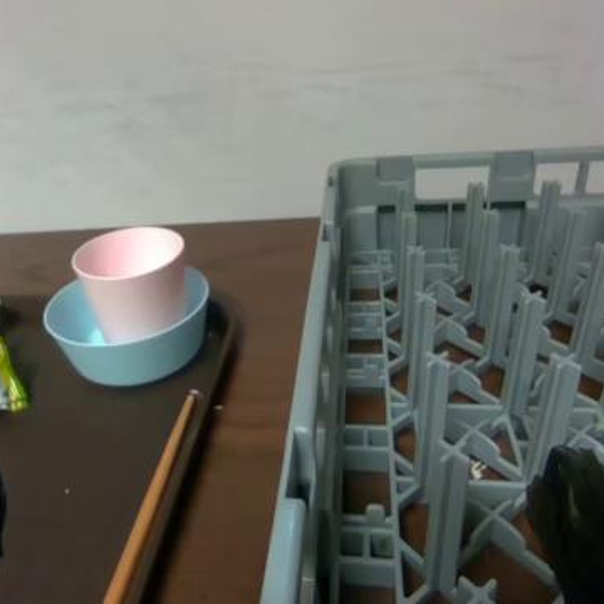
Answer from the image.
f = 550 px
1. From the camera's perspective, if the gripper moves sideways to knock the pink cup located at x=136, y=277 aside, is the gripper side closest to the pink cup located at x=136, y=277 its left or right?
left
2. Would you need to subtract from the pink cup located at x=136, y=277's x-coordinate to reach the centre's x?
no
